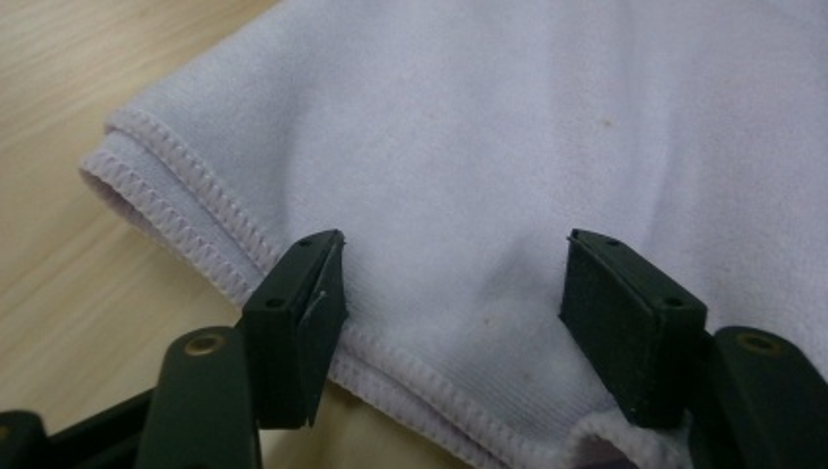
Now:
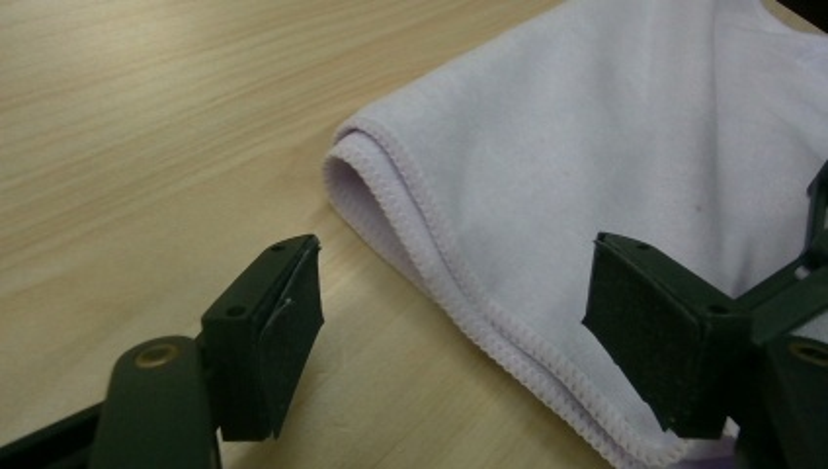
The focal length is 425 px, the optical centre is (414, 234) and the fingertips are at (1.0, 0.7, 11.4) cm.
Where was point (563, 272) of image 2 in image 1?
[417, 158]
